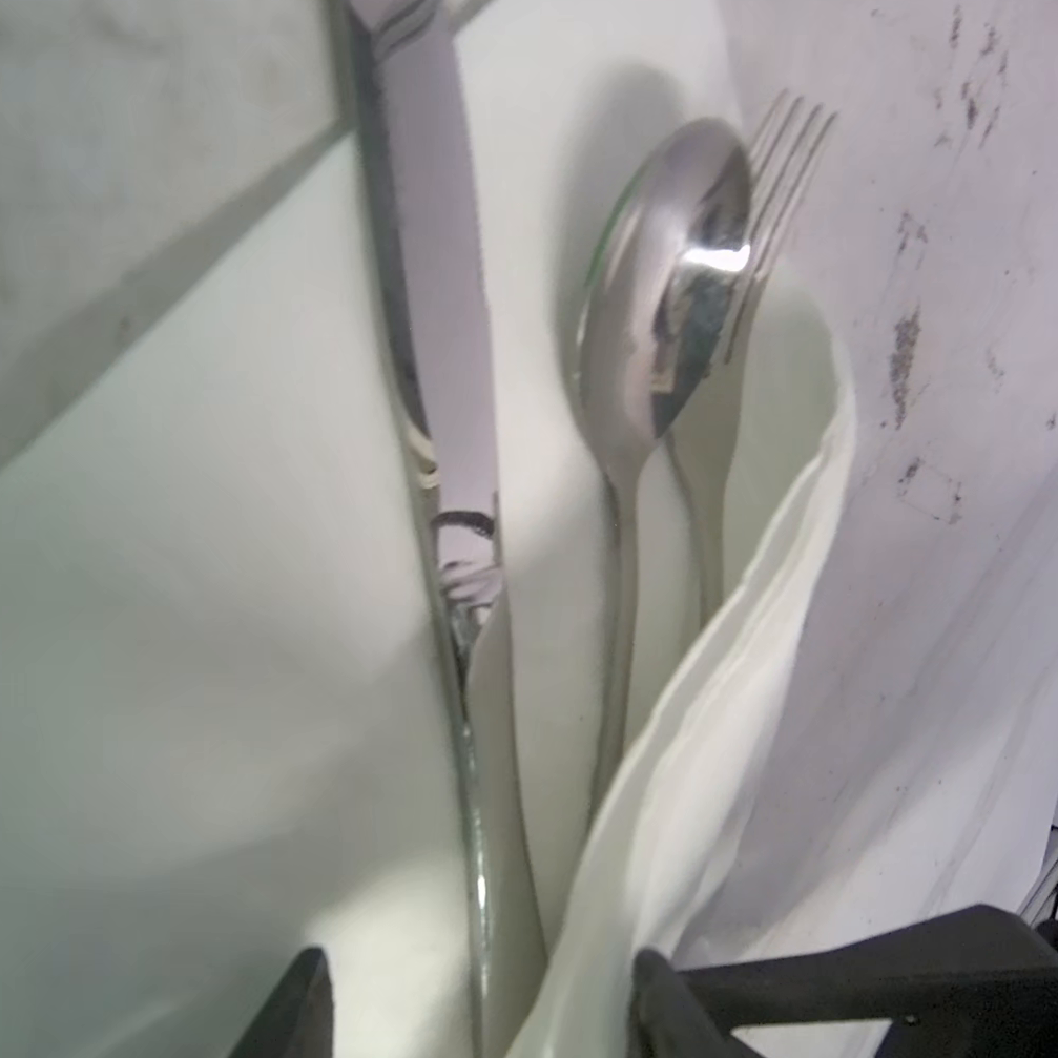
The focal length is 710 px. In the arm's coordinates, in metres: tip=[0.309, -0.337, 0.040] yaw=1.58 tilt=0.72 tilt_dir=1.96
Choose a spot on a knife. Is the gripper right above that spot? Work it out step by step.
Knife: pixel (426, 349)
Where the gripper would land: (395, 915)
Error right in the image ~ 0.004 m
Error up in the image ~ 0.078 m
Image right, in the arm's axes = (cos(yaw), sin(yaw)) = (cos(1.58), sin(1.58)) = (-0.009, 1.000)
Image up, in the arm's axes = (-sin(yaw), cos(yaw)) = (-1.000, -0.009)
Move = error right * image right + error up * image up = 0.004 * (-0.009, 1.000) + 0.078 * (-1.000, -0.009) = (-0.078, 0.003) m
Goal = tip + move = (0.309, -0.337) + (-0.078, 0.003) = (0.231, -0.334) m
Length of the move = sqrt((-0.078)**2 + 0.003**2) = 0.078 m
Lined up (within 0.02 m)? 0.078 >= 0.02, so no
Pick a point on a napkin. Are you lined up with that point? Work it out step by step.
Napkin: pixel (152, 785)
Where the gripper would land: (395, 915)
Error right in the image ~ -0.033 m
Error up in the image ~ 0.031 m
Image right, in the arm's axes = (cos(yaw), sin(yaw)) = (cos(1.58), sin(1.58)) = (-0.009, 1.000)
Image up, in the arm's axes = (-sin(yaw), cos(yaw)) = (-1.000, -0.009)
Move = error right * image right + error up * image up = -0.033 * (-0.009, 1.000) + 0.031 * (-1.000, -0.009) = (-0.031, -0.033) m
Goal = tip + move = (0.309, -0.337) + (-0.031, -0.033) = (0.278, -0.370) m
Length of the move = sqrt((-0.031)**2 + (-0.033)**2) = 0.045 m
Lined up (within 0.02 m)? 0.045 >= 0.02, so no
